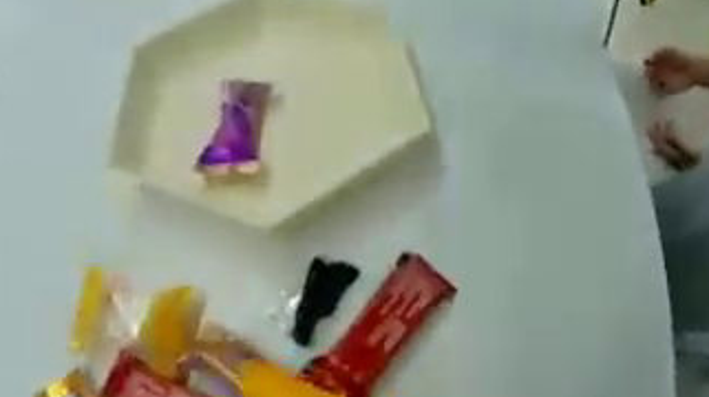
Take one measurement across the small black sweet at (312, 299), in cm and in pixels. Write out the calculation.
True size ≈ 5.0 cm
Opposite edges: (289, 334), (341, 260)
Apparent size = √((341 - 289)² + (334 - 260)²) = 90 px
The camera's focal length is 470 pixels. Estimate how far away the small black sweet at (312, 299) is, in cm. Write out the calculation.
Distance from the camera = focal length × true size / apparent size = 470 × 5.0 / 90 = 26.1 cm
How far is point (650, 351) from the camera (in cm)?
21.8
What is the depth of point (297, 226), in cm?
27.7
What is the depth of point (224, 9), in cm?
33.5
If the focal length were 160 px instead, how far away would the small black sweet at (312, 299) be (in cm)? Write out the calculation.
Distance from the camera = focal length × true size / apparent size = 160 × 5.0 / 90 = 8.9 cm
